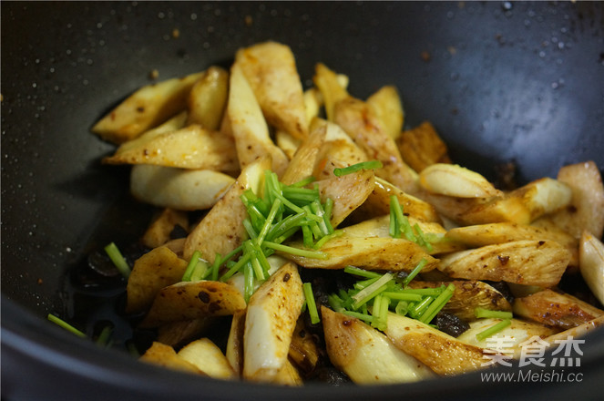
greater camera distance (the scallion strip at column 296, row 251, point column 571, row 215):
point column 571, row 215
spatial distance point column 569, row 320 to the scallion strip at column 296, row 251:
0.109 m
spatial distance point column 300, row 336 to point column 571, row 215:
0.146 m
